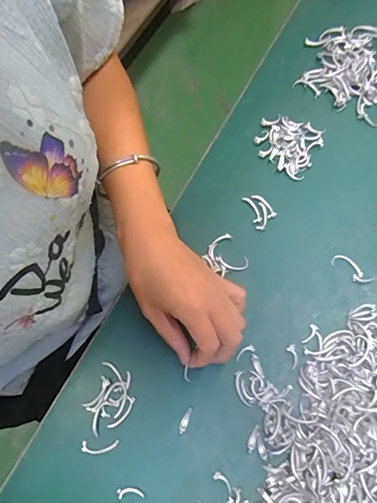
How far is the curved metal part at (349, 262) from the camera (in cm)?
36.8
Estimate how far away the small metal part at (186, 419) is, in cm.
32.9
